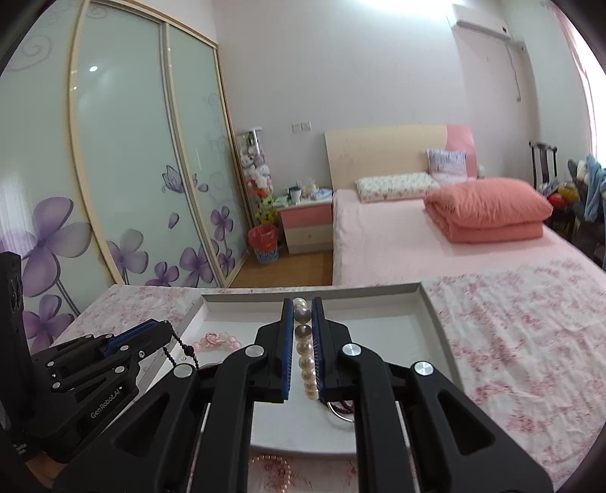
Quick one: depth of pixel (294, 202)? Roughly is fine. ~77 inches.
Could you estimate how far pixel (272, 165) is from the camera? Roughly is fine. ~84 inches.
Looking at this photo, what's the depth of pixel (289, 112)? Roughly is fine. ~75 inches.
